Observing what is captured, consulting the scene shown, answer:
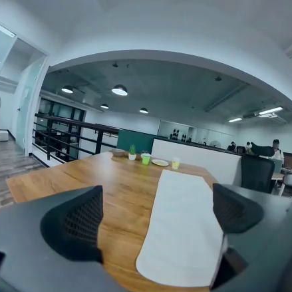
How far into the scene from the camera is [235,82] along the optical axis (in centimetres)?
216.2

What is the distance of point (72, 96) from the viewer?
4168 millimetres

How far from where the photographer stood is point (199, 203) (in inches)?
15.05

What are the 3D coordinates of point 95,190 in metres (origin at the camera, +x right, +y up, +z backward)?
(-0.041, -0.036, -0.075)

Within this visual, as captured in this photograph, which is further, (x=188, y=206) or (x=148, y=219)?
(x=188, y=206)

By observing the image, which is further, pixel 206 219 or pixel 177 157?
pixel 177 157

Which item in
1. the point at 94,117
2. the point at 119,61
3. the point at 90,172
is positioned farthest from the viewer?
the point at 94,117

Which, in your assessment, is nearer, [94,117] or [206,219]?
[206,219]

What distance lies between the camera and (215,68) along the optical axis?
3.220 feet

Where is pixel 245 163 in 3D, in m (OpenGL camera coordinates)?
(1.116, -0.226, -0.819)

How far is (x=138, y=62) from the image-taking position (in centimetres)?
261.0

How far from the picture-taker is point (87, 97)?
4.610 meters

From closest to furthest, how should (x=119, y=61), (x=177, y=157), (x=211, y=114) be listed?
1. (x=177, y=157)
2. (x=119, y=61)
3. (x=211, y=114)

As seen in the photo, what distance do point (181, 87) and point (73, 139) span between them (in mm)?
7363

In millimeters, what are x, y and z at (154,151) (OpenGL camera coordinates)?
(92, -66, -1083)

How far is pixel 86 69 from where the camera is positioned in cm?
321.4

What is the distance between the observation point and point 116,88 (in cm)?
279.0

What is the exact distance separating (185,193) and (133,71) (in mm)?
4051

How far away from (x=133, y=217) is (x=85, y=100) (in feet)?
19.260

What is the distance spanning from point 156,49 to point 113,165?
5.036 feet

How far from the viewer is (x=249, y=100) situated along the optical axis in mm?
2506

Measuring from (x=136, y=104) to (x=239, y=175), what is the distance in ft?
18.310

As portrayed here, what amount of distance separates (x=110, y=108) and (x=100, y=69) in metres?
2.650
